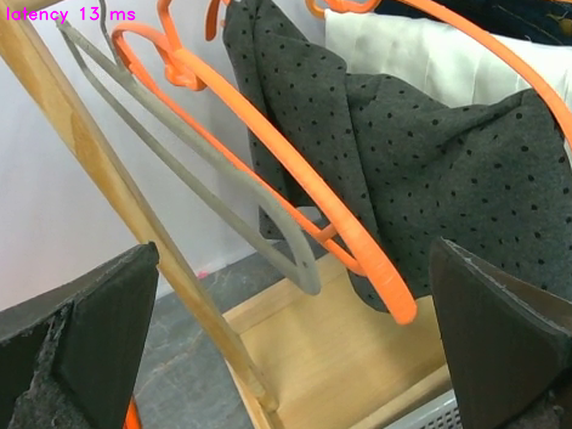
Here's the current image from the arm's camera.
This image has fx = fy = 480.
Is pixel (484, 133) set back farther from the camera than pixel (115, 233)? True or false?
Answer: false
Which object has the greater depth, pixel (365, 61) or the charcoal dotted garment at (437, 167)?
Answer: pixel (365, 61)
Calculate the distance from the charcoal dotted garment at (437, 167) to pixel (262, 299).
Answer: ~398 millimetres
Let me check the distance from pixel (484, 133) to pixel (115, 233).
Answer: ~531 millimetres
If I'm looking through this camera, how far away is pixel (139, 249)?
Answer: ~136 millimetres
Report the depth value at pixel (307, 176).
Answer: ~258 millimetres
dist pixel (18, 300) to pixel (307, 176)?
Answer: ~608 millimetres
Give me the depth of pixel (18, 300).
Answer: ~696 millimetres
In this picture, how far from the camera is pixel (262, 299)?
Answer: ~693 millimetres
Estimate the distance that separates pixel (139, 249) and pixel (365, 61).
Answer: ~418 millimetres
